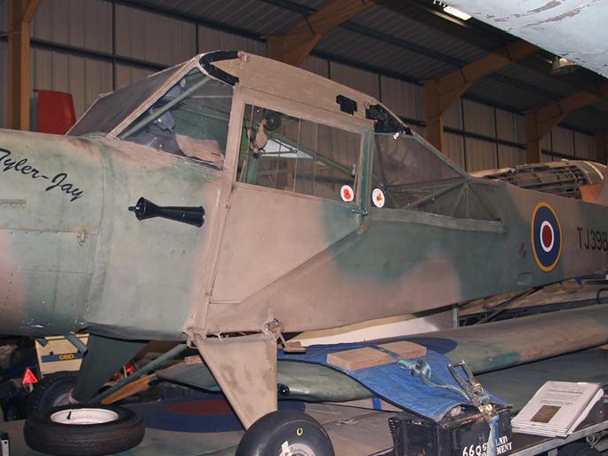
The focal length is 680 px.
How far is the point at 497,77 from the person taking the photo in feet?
84.4

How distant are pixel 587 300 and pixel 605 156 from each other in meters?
29.8

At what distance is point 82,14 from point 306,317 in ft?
45.5

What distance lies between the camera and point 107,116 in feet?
13.6

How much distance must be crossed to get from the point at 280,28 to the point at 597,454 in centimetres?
1566

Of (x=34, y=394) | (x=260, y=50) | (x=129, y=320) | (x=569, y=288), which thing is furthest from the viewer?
(x=260, y=50)

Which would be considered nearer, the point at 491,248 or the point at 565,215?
the point at 491,248

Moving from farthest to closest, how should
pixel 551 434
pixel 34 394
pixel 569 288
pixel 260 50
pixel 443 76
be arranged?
pixel 443 76
pixel 260 50
pixel 569 288
pixel 34 394
pixel 551 434

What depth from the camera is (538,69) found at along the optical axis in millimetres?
25424

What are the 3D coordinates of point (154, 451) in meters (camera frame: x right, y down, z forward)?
(-0.94, 1.40, 4.18)

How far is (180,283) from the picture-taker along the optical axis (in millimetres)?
3735

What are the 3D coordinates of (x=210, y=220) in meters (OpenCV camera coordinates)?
(-0.53, -0.04, 3.82)

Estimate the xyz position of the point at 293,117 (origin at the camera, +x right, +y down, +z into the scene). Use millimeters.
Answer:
(-68, -698, 4367)

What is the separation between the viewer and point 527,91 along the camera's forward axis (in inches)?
1085

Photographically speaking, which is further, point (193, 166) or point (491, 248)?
point (491, 248)

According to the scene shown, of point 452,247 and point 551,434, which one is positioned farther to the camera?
point 452,247

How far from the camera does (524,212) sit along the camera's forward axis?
6.38 meters

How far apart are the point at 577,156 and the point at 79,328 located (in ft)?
110

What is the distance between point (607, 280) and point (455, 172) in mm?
2873

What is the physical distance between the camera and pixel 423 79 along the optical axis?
24267 mm

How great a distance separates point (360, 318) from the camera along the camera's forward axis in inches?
187

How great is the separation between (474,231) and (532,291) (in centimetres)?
310

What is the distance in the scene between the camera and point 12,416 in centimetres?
723
